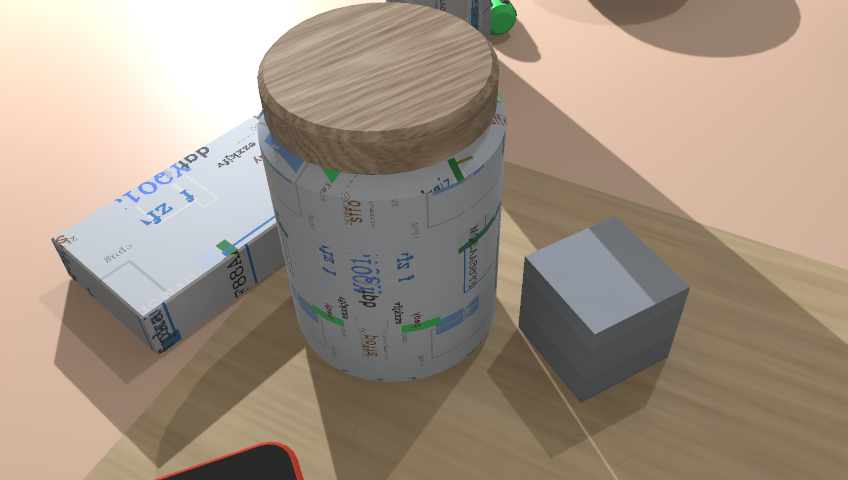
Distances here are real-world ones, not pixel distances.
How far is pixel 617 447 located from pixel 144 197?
0.206 metres

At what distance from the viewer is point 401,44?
0.238 m

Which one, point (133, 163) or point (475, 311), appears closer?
point (475, 311)

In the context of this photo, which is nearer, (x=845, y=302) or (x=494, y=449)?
(x=494, y=449)

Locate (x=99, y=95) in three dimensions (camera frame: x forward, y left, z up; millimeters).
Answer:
(419, 168, 75)

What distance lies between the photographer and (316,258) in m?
0.246

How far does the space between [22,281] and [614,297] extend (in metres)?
0.235

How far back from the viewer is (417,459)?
0.268 m

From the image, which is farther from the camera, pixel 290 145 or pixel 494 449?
pixel 494 449

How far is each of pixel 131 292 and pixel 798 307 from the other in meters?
0.250

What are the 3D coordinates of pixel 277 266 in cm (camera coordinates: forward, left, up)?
(32.8, 6.0, -1.1)

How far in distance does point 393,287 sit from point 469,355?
6.3 centimetres

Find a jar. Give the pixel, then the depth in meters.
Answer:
(386, 184), 0.221 meters

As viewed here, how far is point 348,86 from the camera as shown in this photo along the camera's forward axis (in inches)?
8.83

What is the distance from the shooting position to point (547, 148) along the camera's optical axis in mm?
379

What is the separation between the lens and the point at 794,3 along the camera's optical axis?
0.465 m

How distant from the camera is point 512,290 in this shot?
1.044 ft

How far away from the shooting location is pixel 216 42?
45.1cm
